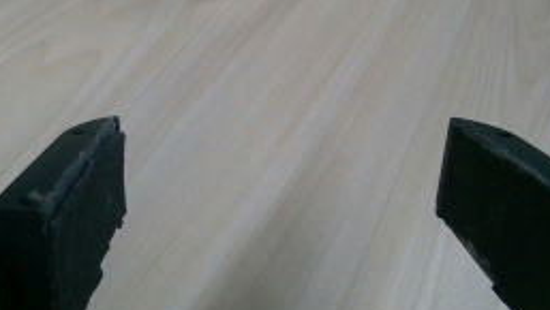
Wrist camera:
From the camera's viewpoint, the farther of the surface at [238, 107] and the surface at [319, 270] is the surface at [238, 107].
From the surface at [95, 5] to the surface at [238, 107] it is 84 mm.
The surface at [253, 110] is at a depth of 186 mm.
